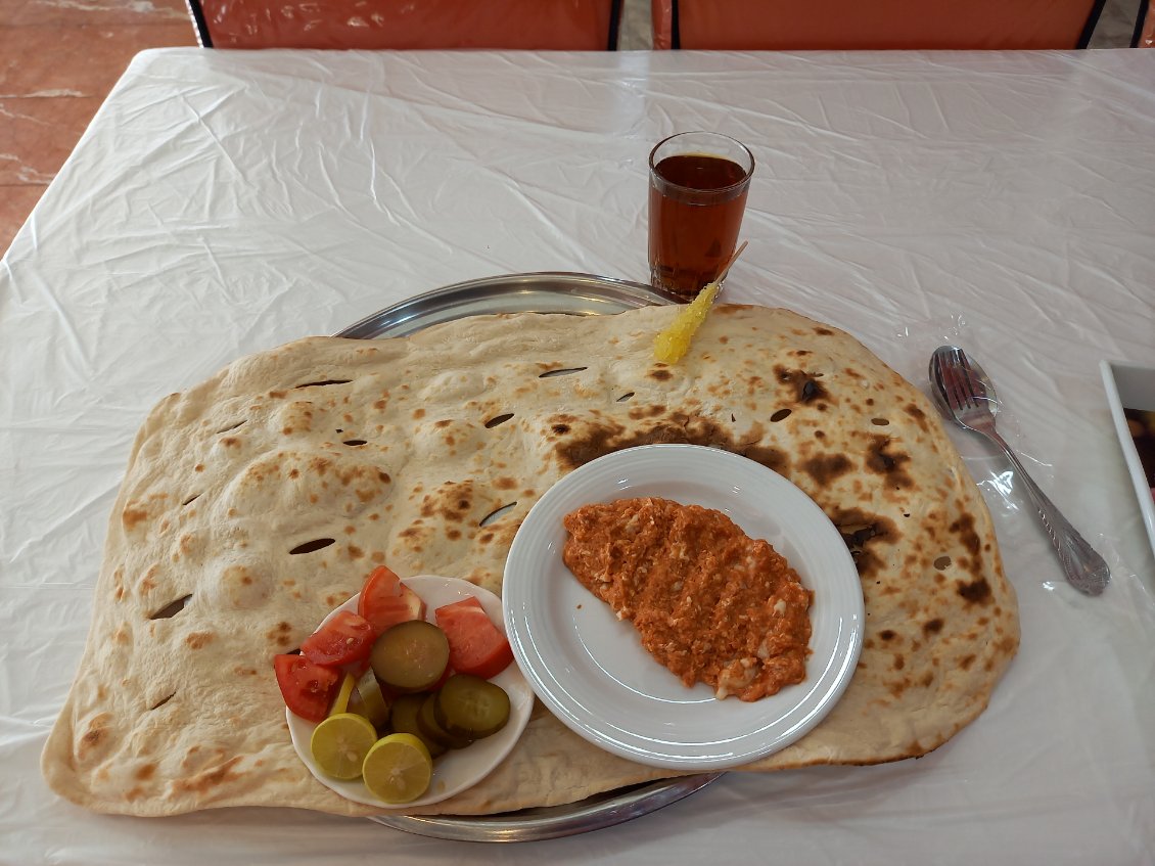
Is the distance from the camera to the white plate seen at <612, 649> smaller than the distance from the camera to the glass of tea seen at <695, 208>? (Y/N) Answer: Y
The large flatbread seen at <431, 500> closer than 24 cm to the lens? (Y/N) Answer: N
Say the depth of the metal spoon seen at <978, 417>. Answer: about 62.4 cm
Is the silver tray seen at <574, 305> or is pixel <339, 629> the farther one from the camera? Answer: the silver tray seen at <574, 305>
Measure the glass of tea seen at <695, 208> to the white plate seen at <612, 649>, straight line. Answer: about 27.9 cm
Of pixel <503, 190> and pixel <705, 596>, which has the smaller depth? Answer: pixel <705, 596>
How far into the scene is pixel <84, 238>, counting from the camera? Answer: about 74.5 cm
